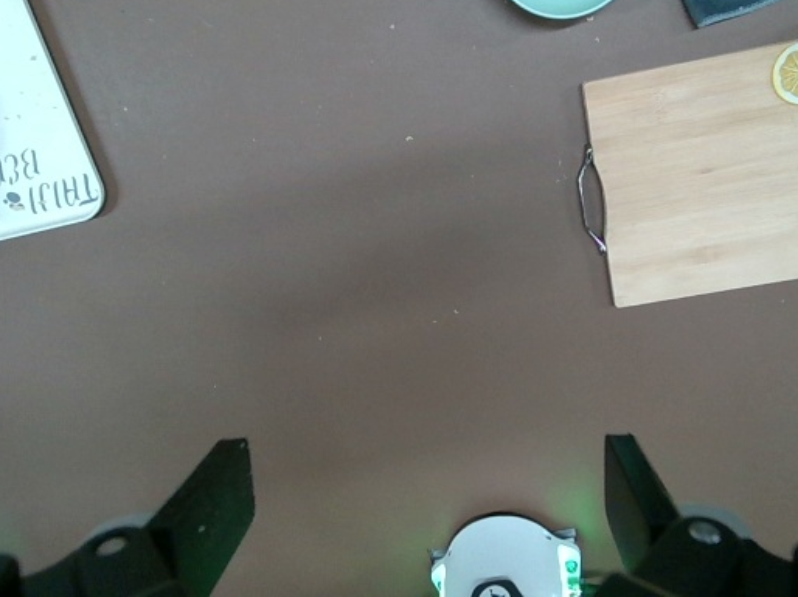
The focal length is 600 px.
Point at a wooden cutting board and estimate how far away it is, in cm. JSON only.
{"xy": [725, 177], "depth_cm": 59.2}
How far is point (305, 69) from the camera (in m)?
0.592
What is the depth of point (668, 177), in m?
0.595
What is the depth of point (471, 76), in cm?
58.7
